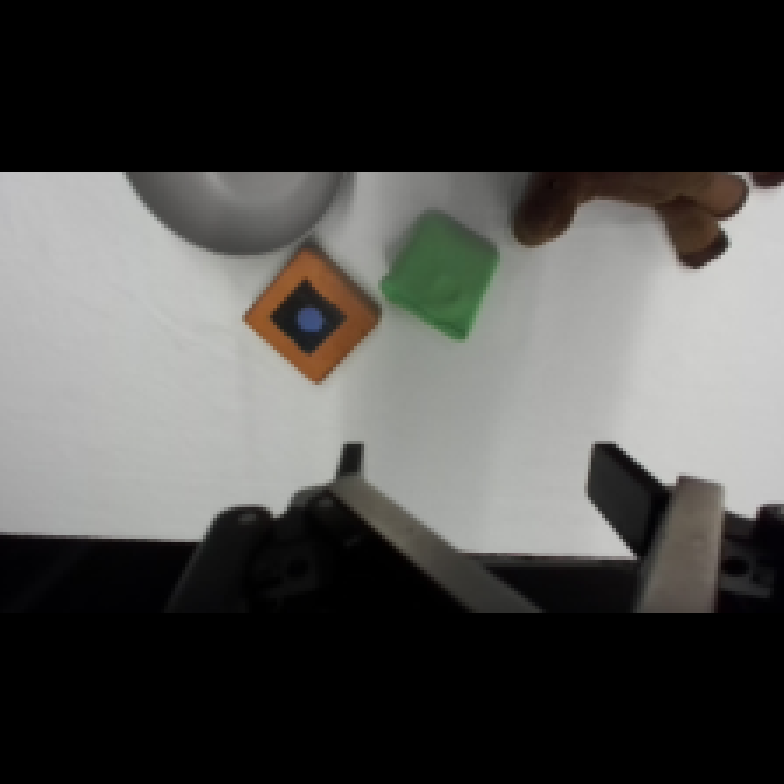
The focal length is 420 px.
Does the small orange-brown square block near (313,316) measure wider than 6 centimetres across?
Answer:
Yes.
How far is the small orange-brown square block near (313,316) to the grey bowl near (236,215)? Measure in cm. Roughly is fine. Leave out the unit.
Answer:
11
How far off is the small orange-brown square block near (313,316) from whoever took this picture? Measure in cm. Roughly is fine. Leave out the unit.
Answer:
38
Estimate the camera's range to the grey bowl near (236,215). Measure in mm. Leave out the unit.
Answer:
373
